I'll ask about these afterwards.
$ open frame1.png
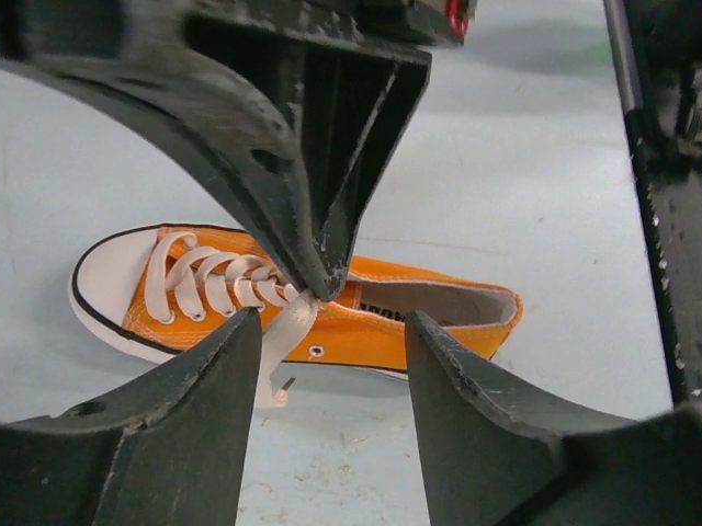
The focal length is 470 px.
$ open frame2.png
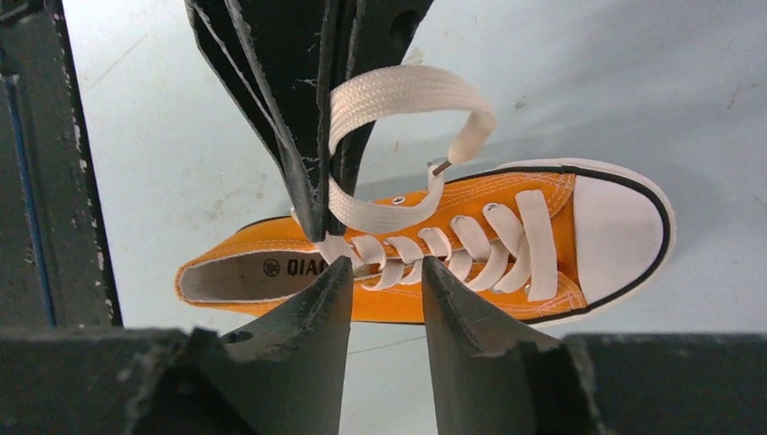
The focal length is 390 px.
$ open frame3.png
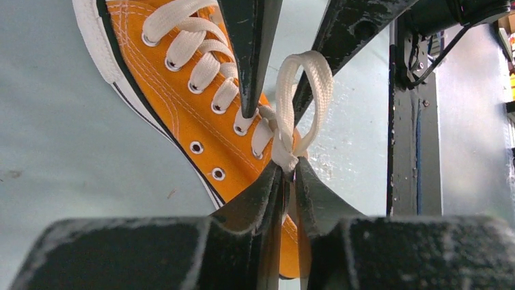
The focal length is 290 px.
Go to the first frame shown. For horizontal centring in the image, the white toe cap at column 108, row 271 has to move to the right.
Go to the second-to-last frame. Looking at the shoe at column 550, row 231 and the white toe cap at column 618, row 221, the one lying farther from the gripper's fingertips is the white toe cap.
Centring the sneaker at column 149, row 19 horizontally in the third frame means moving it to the right.
